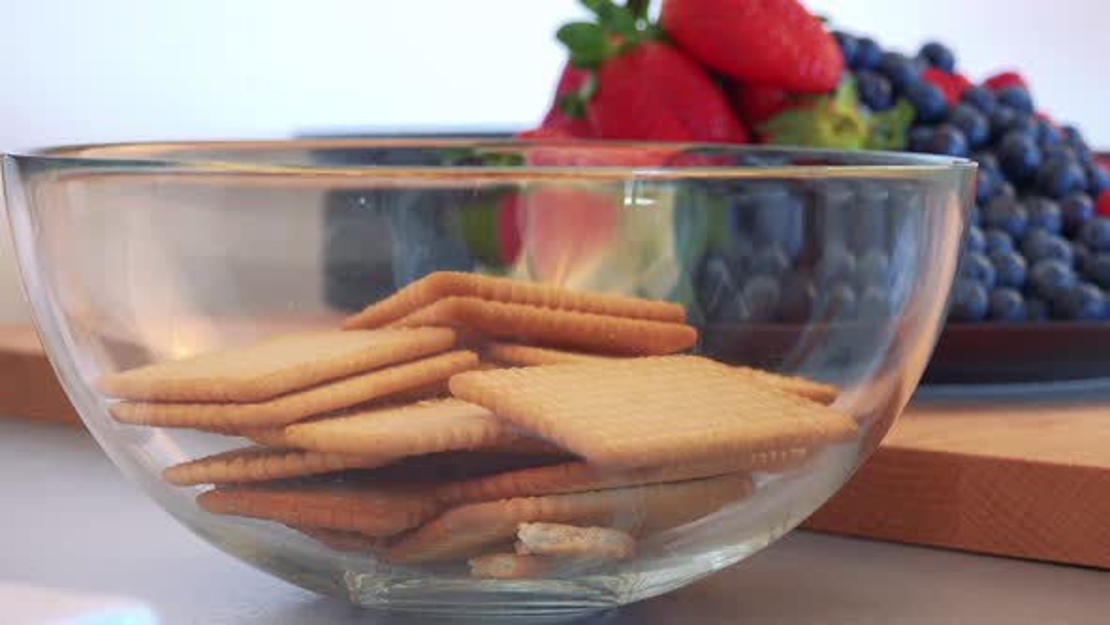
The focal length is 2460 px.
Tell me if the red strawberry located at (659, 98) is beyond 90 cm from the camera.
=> no
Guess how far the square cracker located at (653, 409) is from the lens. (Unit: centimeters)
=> 40 cm
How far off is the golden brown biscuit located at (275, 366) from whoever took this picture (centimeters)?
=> 40 cm
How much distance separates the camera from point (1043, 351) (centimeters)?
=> 63 cm
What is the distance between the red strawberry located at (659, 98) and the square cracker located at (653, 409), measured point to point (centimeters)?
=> 28 cm
